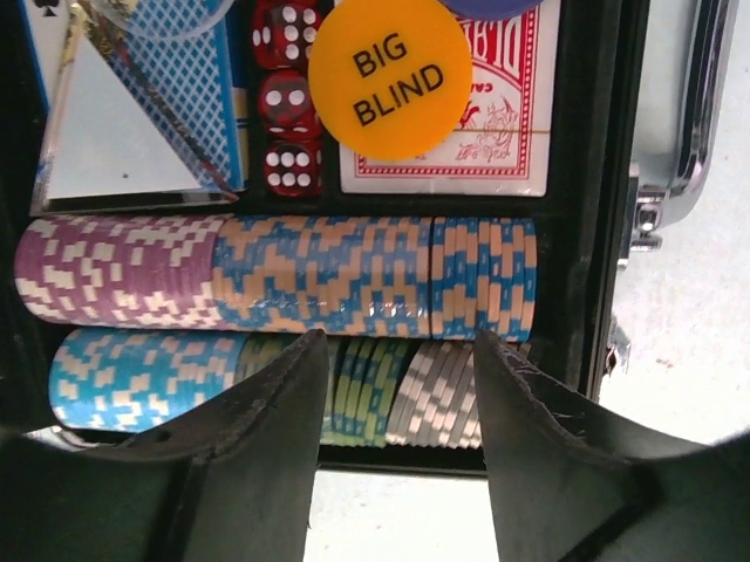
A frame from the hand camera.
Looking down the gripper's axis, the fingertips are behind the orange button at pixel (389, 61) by 6.2cm.
